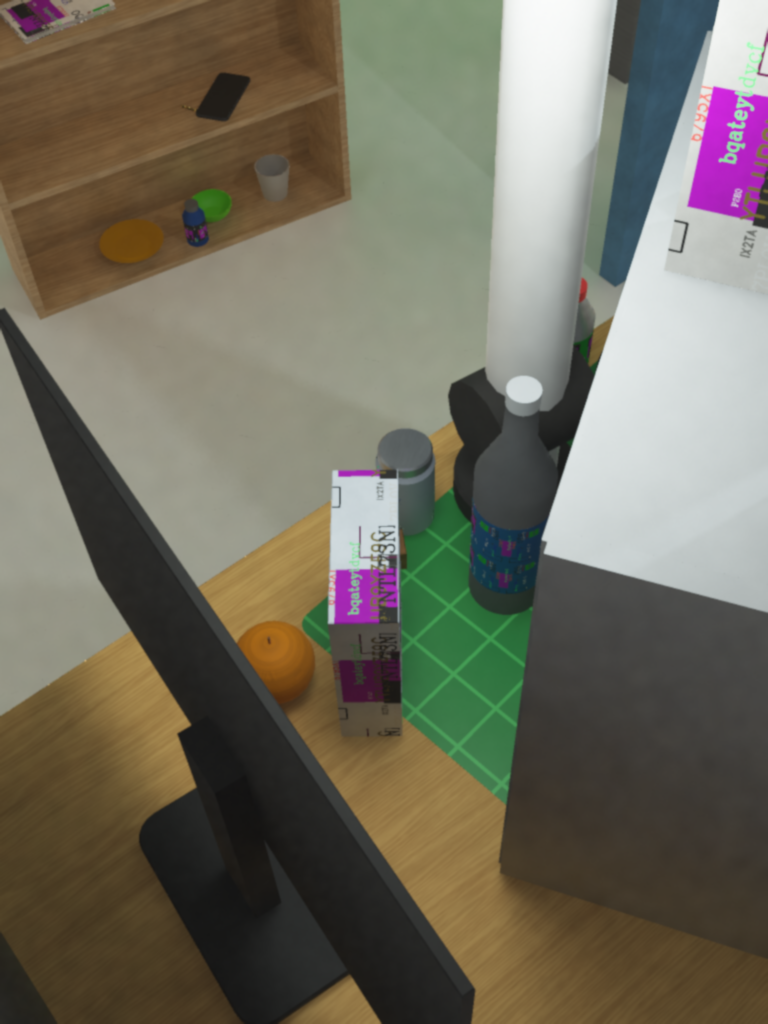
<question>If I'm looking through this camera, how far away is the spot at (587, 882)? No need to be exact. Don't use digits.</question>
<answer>One hundred six centimetres.</answer>
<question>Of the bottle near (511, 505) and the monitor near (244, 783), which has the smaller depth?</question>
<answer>The monitor.</answer>
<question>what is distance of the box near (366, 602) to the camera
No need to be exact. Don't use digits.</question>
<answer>One hundred three centimetres.</answer>
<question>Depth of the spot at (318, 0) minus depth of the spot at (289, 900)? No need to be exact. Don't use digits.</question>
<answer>One hundred forty-eight centimetres.</answer>
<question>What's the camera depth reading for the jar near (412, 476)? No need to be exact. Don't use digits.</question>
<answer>One hundred twenty-four centimetres.</answer>
